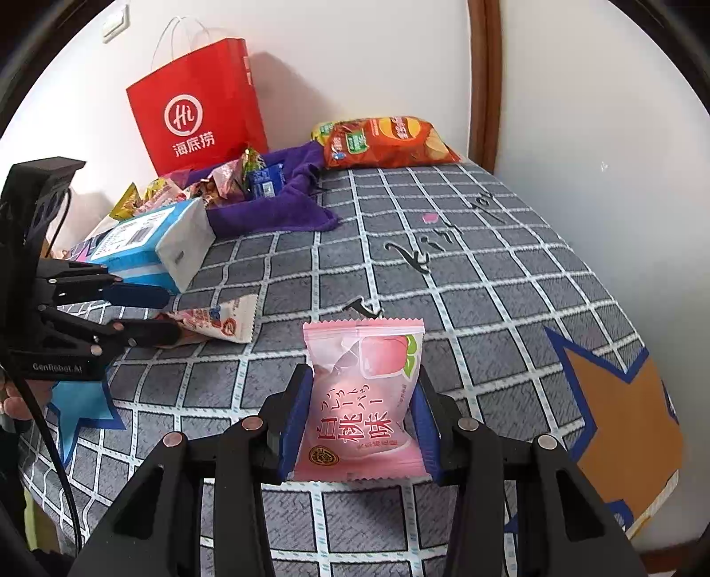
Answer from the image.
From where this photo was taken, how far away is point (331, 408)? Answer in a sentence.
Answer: Along the camera's viewing axis, point (331, 408) is 4.0 inches out.
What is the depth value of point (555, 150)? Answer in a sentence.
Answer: From the lens, point (555, 150) is about 12.4 inches away.
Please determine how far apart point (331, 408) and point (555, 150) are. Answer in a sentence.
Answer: In the real scene, point (331, 408) and point (555, 150) are separated by 19.5 inches, point to point.
